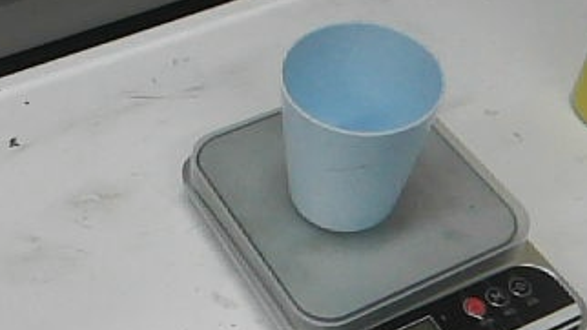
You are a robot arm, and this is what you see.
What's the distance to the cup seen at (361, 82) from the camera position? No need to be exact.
It's about 45 cm away.
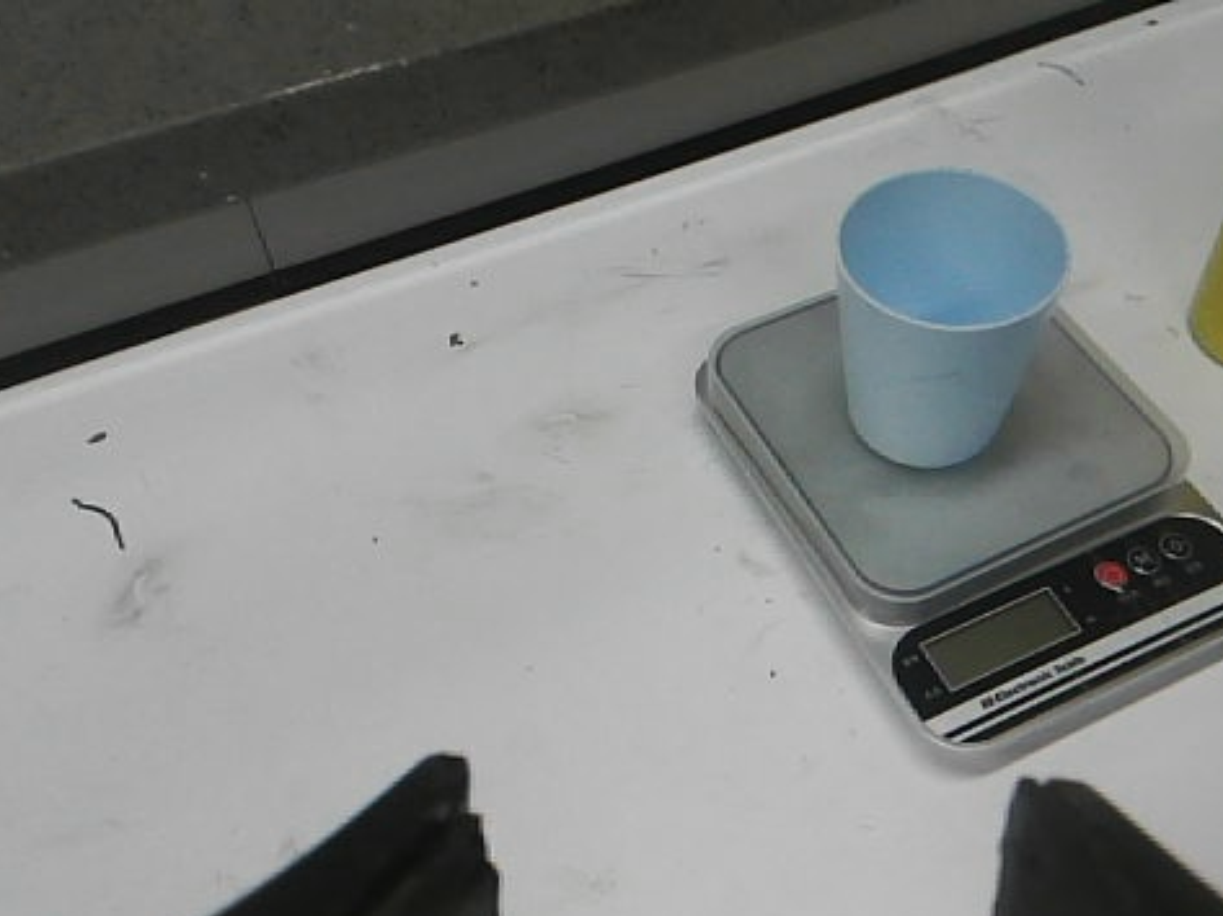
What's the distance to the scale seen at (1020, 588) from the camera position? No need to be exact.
It's about 45 cm away.
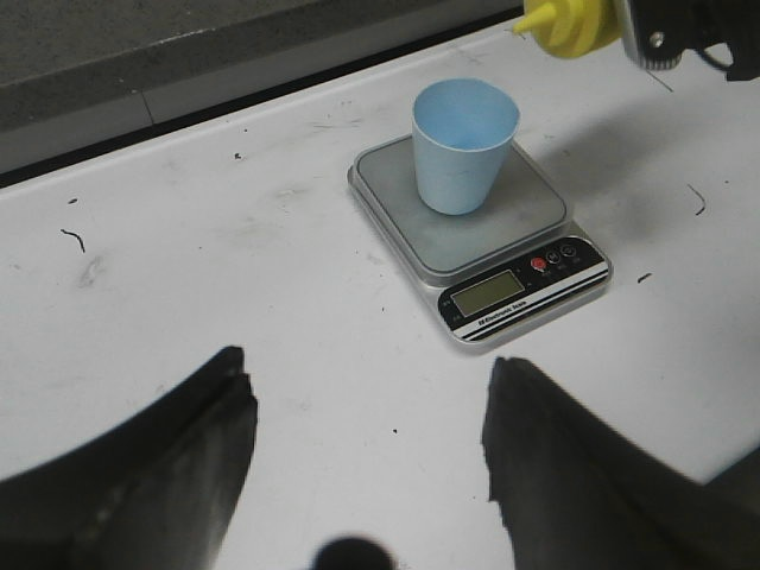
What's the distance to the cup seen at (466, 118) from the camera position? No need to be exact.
It's about 45 cm away.
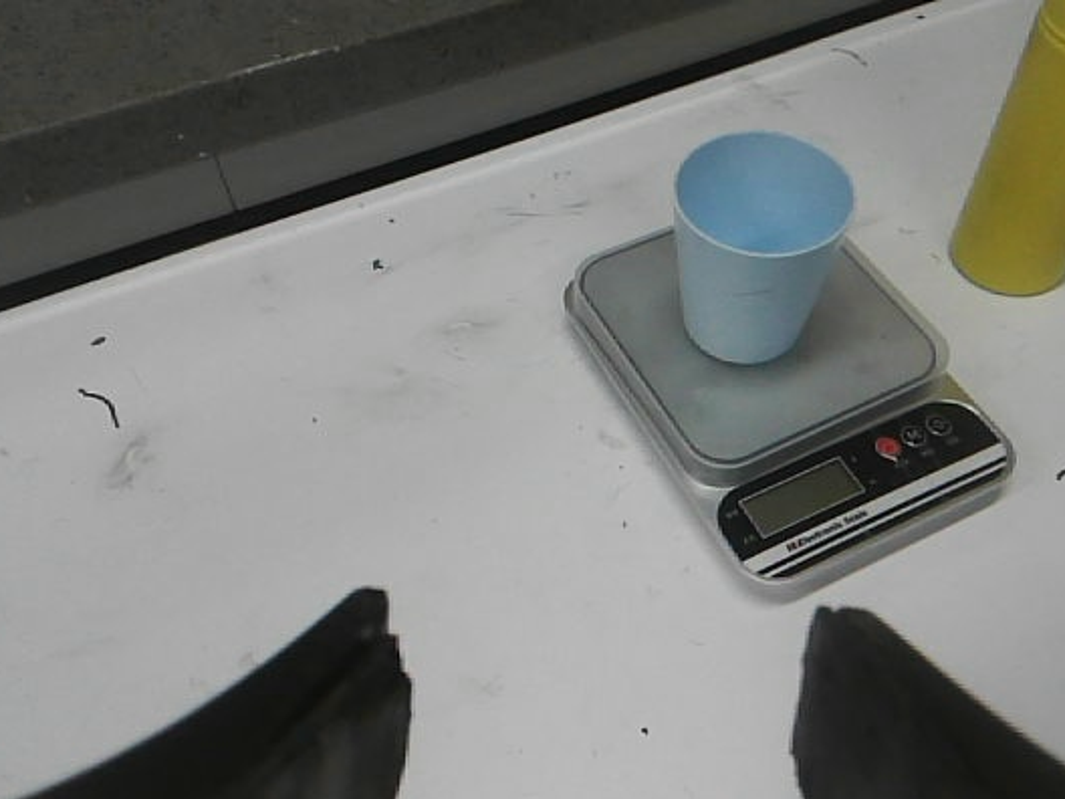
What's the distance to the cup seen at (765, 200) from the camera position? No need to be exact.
It's about 45 cm away.
